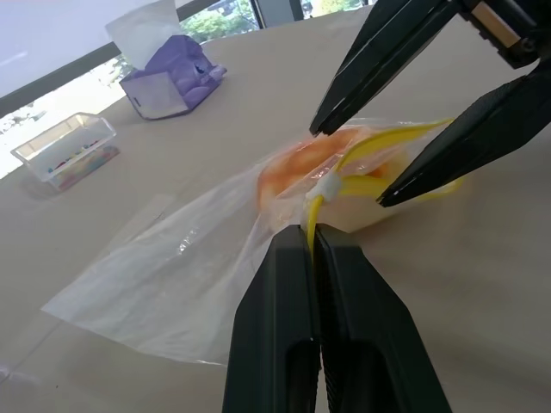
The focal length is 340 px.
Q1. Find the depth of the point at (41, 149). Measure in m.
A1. 0.403 meters.

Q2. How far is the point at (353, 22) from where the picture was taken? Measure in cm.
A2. 49.5 centimeters.

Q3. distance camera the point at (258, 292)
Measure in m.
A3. 0.070 meters.

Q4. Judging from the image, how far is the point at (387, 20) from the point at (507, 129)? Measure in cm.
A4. 5.4 centimeters.

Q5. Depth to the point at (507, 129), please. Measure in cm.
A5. 11.2 centimeters.

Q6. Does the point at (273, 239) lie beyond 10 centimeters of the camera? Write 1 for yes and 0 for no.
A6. 0

